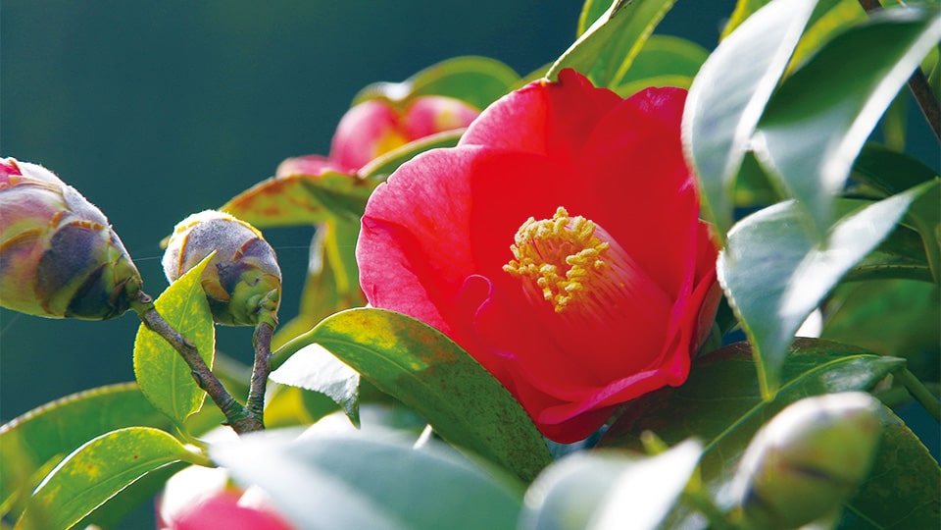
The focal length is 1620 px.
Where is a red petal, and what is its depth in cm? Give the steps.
Position in the image: (543, 116)
Endpoints: (461, 139), (619, 98)
Size in the image = √((619 − 461)² + (139 − 98)²) = 163 px
Real size ≈ 2.9 cm
Distance = focal length × real size ÷ size in the image = 1620 × 2.9 ÷ 163 = 28.8 cm
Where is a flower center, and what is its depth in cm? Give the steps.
Position in the image: (579, 267)
Endpoints: (515, 241), (668, 304)
Size in the image = √((668 − 515)² + (304 − 241)²) = 165 px
Real size ≈ 2.9 cm
Distance = focal length × real size ÷ size in the image = 1620 × 2.9 ÷ 165 = 28.5 cm
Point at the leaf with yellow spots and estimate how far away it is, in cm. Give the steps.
Position in the image: (429, 383)
Endpoints: (321, 322), (549, 455)
Size in the image = √((549 − 321)² + (455 − 322)²) = 264 px
Real size ≈ 4.3 cm
Distance = focal length × real size ÷ size in the image = 1620 × 4.3 ÷ 264 = 26.4 cm
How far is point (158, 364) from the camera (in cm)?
27.1
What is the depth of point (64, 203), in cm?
25.6
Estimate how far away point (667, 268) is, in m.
0.278
